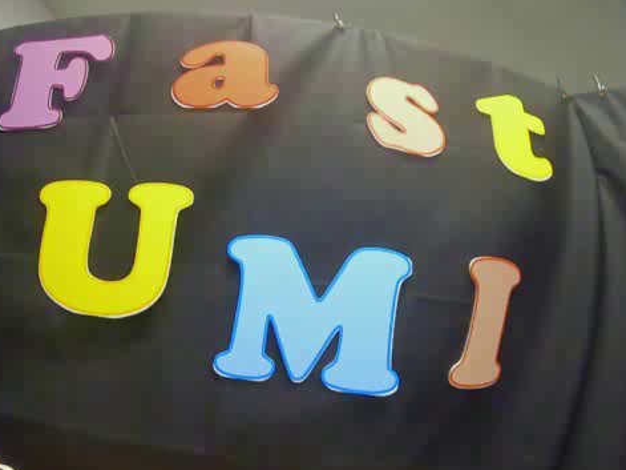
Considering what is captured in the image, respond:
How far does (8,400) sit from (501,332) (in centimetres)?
107.6

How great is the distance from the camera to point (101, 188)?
0.79m

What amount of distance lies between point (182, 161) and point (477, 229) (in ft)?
2.04

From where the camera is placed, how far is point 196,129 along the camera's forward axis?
84.1 centimetres

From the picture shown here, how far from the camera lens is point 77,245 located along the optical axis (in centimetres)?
75.6

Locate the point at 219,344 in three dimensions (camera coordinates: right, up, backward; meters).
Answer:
(-0.169, -0.229, -0.764)

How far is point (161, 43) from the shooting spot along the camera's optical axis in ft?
2.91

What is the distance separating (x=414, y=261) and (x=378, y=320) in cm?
15.2

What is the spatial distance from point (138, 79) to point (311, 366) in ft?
2.53

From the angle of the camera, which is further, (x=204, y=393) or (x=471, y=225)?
(x=471, y=225)

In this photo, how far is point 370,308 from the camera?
32.45 inches

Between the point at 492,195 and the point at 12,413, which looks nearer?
the point at 12,413

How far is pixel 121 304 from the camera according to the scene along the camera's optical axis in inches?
29.30

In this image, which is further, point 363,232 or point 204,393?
point 363,232

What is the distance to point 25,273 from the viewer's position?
0.73 metres

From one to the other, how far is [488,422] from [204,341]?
671 mm

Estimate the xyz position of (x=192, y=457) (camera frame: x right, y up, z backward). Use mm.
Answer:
(-214, -487, -710)

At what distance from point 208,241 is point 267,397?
35.4 centimetres

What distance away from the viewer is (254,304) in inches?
30.96

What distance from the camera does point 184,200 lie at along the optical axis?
2.636 feet

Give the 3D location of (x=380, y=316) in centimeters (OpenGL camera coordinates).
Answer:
(13.4, -16.9, -82.6)
